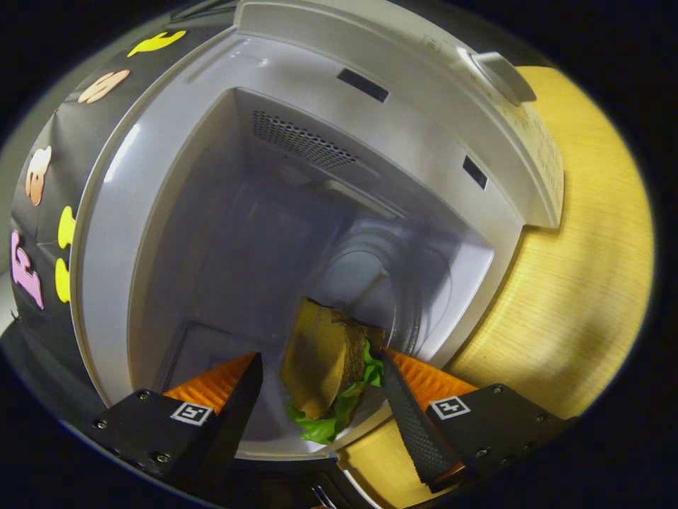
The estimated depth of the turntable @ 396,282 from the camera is 183 mm.
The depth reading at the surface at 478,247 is 129 mm.
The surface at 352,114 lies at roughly 72 mm from the camera.
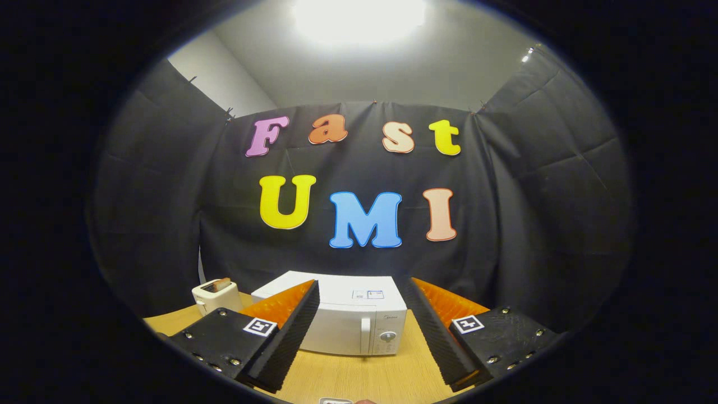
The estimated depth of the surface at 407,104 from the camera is 1035 mm.
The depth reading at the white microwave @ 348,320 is 347 mm.
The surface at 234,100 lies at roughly 1482 mm from the camera.
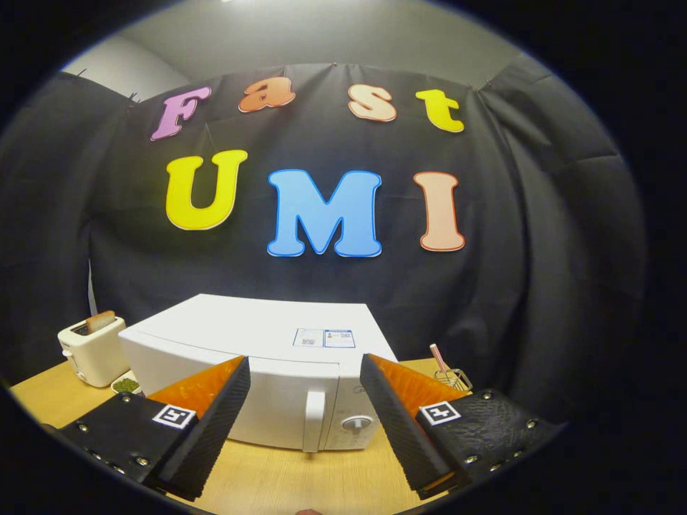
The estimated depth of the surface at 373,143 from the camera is 694 mm.
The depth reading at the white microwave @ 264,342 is 269 mm.
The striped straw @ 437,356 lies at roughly 406 mm from the camera.
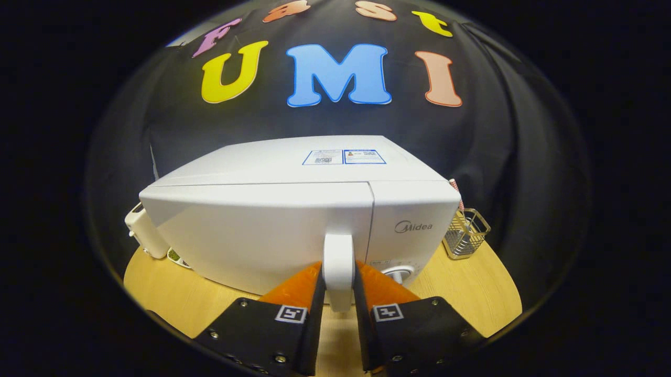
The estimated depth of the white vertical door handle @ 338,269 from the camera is 103 mm.
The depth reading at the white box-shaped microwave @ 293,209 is 106 mm.
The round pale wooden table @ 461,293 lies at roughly 214 mm from the camera.
